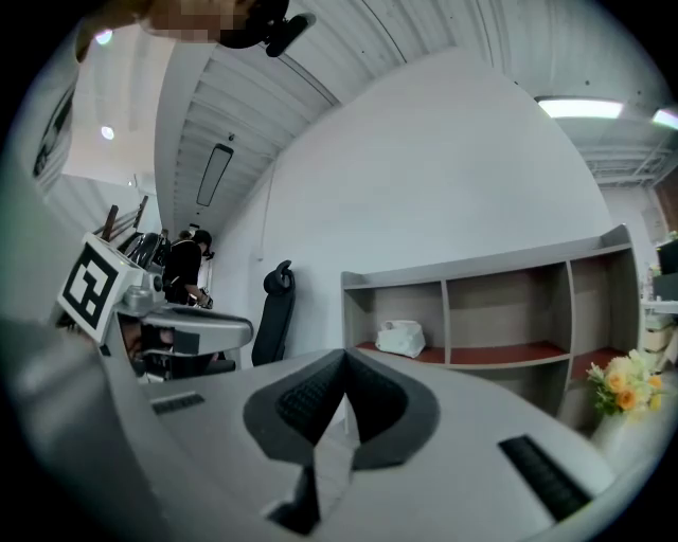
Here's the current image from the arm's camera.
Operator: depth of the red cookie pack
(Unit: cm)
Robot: Not in view
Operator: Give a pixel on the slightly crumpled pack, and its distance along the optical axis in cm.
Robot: (400, 337), 40.3 centimeters
